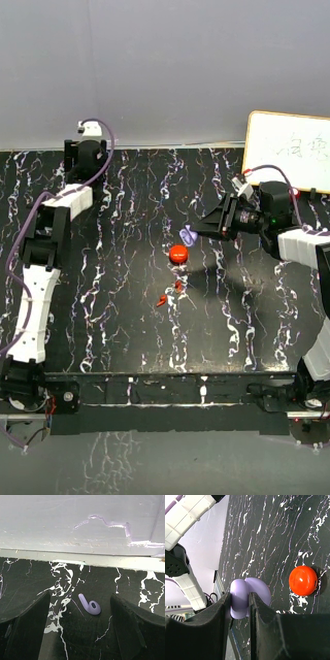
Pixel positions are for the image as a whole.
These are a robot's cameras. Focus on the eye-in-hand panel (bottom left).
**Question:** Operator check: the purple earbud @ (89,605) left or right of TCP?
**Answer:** Right

